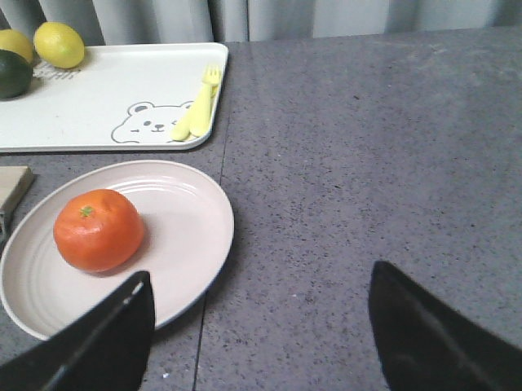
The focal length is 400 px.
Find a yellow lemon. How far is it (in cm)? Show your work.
Location: (59, 44)
Edge pixels: (48, 62), (70, 27)
Size in pixels = √((70 − 48)² + (62 − 27)²) = 41 px
Actual size ≈ 6.3 cm
Distance from the camera = focal length × actual size ÷ size in pixels = 400 × 6.3 ÷ 41 = 61.5 cm
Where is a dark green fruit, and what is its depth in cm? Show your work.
Location: (15, 69)
Edge pixels: (16, 54), (16, 95)
Size in pixels = 95 − 54 = 41 px
Actual size ≈ 5.7 cm
Distance from the camera = focal length × actual size ÷ size in pixels = 400 × 5.7 ÷ 41 = 55.6 cm
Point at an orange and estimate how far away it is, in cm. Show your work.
Location: (99, 230)
Edge pixels: (80, 195), (115, 265)
Size in pixels = √((115 − 80)² + (265 − 195)²) = 78 px
Actual size ≈ 6.9 cm
Distance from the camera = focal length × actual size ÷ size in pixels = 400 × 6.9 ÷ 78 = 35.4 cm
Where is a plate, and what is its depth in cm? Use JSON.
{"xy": [183, 208], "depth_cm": 39.8}
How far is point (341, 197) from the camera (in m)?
0.399
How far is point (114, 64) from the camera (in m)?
0.641
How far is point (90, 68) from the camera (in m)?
0.637
